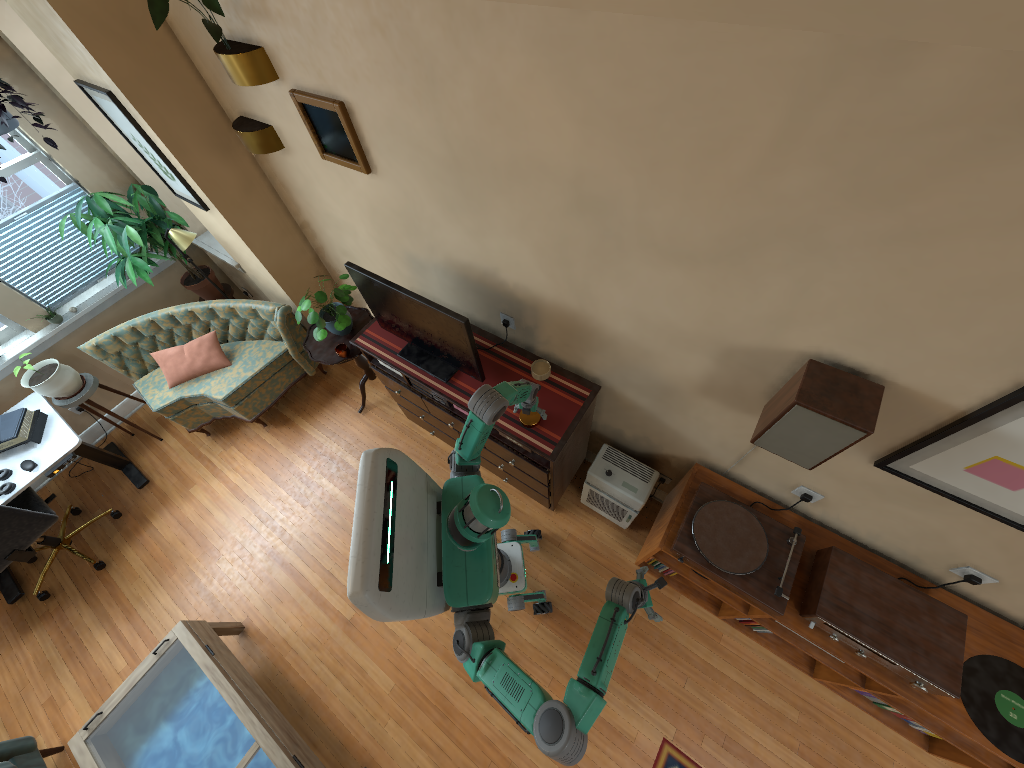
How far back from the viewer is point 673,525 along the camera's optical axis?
1.70 m

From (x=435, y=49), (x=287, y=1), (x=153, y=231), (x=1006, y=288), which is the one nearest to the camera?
(x=1006, y=288)

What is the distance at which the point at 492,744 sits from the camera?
193.2 centimetres

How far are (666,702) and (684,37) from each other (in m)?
2.63

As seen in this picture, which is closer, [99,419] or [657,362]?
[657,362]

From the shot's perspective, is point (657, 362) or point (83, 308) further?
point (83, 308)

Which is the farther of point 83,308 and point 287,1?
point 83,308

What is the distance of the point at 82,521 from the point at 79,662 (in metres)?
0.97

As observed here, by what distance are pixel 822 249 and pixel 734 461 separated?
108.7cm

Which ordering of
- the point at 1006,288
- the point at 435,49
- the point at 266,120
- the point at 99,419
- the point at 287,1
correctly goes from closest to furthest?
the point at 1006,288, the point at 435,49, the point at 287,1, the point at 266,120, the point at 99,419

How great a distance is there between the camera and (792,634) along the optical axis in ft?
5.32

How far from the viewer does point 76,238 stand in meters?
2.56

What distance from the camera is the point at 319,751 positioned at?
198.1 cm

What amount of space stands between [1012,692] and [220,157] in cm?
401.6

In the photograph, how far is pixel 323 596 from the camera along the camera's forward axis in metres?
2.36

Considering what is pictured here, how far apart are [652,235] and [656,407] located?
0.87 m

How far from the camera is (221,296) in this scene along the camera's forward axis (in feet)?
10.05

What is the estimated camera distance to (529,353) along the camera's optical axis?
6.387ft

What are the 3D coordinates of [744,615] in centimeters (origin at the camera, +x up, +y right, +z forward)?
(-102.0, 102.5, 169.5)

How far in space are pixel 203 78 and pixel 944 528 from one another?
3.56 m

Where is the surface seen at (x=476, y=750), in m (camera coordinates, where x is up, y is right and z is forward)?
(-1.835, -0.178, 1.926)

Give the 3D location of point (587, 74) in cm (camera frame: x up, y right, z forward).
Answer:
(71.3, 17.4, 88.6)

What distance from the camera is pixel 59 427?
2.41 meters
